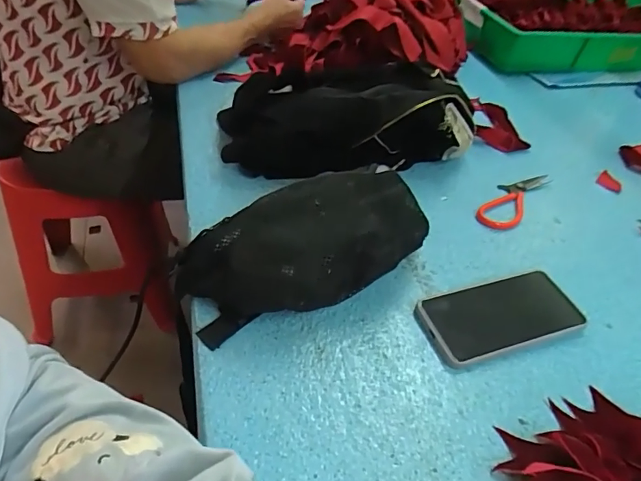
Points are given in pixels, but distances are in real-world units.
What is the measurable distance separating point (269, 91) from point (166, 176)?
0.39m

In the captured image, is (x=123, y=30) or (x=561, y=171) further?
(x=561, y=171)

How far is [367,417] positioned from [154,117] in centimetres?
69.7

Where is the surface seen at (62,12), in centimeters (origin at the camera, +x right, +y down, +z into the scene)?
(-36.5, -32.1, 62.9)

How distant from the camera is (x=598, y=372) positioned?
44.5cm

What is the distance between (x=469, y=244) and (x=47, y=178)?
0.78 metres

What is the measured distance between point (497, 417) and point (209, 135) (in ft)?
1.64

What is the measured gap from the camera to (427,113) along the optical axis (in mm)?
576

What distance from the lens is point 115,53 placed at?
27.37 inches

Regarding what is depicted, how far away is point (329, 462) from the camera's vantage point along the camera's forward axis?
357 millimetres

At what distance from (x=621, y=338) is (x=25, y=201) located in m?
0.98

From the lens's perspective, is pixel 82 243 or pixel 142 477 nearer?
pixel 142 477

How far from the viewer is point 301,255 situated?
405mm

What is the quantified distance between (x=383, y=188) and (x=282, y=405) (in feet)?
0.83

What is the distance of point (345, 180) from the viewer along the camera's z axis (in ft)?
1.57

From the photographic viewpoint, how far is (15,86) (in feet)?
2.32

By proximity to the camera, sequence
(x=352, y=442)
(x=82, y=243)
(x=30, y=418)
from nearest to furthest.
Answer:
1. (x=30, y=418)
2. (x=352, y=442)
3. (x=82, y=243)

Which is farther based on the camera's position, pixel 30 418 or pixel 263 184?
pixel 263 184

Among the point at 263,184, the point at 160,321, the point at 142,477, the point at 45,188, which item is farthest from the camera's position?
the point at 160,321

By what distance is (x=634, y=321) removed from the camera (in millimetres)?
495

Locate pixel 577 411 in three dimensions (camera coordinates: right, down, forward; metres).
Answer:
(0.227, 0.151, 0.413)

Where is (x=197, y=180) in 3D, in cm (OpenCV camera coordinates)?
(-15.5, -7.6, 57.0)

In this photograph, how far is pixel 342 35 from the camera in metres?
0.74
